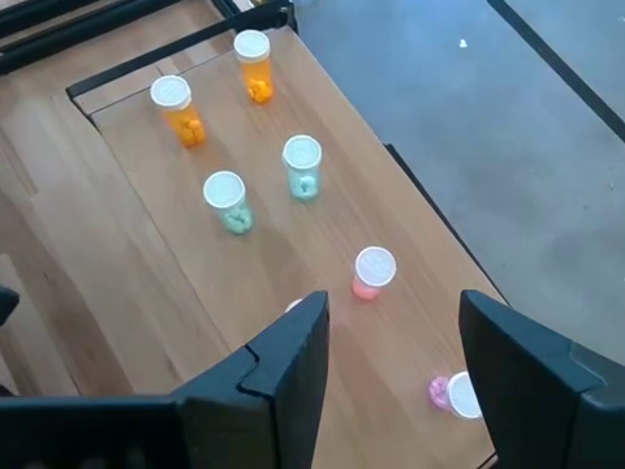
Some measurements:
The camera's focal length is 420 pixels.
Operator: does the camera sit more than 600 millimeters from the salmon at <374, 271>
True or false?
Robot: False
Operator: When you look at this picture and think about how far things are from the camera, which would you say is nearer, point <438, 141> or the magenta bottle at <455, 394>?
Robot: magenta bottle at <455, 394>
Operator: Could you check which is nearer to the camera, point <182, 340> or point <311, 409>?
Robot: point <311, 409>
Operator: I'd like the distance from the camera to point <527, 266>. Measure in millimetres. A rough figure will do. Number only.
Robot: 1335
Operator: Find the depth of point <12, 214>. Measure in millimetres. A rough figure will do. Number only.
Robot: 507
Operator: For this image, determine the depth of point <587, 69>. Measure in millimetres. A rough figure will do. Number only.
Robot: 1600
